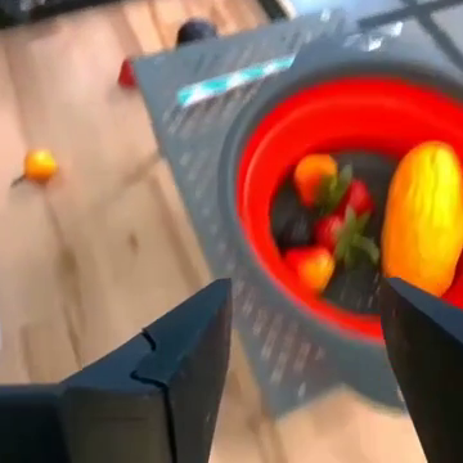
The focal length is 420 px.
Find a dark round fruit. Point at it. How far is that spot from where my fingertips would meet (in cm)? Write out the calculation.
Where the fingertips would meet: pixel (317, 300), depth ≈ 10.9 cm
Dark round fruit: pixel (198, 30), depth ≈ 51.6 cm
Forward = object depth - fingertip depth = 51.6 - 10.9 = 40.7 cm
Right of the fingertips ≈ -10.6 cm
Down from the fingertips ≈ -26.4 cm
Straight-line distance = √(forward² + right² + down²) = √(40.7² + (-10.6)² + (-26.4)²) = 49.7 cm
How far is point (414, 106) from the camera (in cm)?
29.5
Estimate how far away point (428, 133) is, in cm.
30.0
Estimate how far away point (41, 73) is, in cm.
53.3
